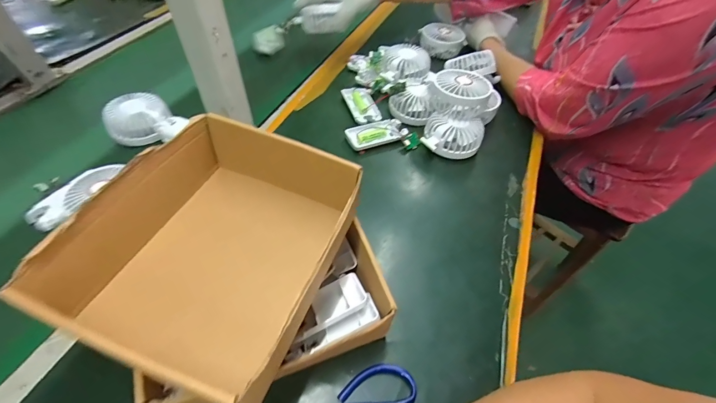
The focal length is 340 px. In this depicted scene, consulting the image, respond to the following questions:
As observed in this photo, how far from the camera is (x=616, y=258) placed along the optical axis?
4.244 feet

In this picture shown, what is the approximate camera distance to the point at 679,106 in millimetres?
507

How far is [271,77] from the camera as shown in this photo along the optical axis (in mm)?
676

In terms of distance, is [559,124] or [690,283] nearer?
[559,124]

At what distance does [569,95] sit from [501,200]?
0.597 ft

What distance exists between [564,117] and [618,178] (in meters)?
0.175

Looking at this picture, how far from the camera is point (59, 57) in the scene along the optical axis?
25.44 inches

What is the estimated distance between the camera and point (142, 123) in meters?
0.511

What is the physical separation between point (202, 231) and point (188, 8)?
22.2cm

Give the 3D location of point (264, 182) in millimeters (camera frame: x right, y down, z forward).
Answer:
(-100, -20, 370)

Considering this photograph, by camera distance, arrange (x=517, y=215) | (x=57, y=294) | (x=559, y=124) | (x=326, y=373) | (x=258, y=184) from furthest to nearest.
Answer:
(x=559, y=124) → (x=517, y=215) → (x=258, y=184) → (x=326, y=373) → (x=57, y=294)

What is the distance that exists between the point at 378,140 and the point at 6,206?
59.5 centimetres

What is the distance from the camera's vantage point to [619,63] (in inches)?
16.72

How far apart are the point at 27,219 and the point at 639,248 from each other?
5.465 ft

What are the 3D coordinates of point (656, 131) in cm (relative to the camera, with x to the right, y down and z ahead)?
(43.7, -10.2, 50.4)

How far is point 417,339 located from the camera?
0.355m

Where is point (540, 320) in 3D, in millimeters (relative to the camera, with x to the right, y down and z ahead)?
(691, 452, 1299)

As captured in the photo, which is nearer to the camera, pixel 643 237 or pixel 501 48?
pixel 501 48

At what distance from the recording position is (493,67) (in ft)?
1.985

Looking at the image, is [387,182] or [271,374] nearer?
[271,374]

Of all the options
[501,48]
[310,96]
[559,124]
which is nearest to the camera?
[559,124]

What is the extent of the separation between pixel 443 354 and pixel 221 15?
1.387 feet

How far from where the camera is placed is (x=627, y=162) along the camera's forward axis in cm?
56.7
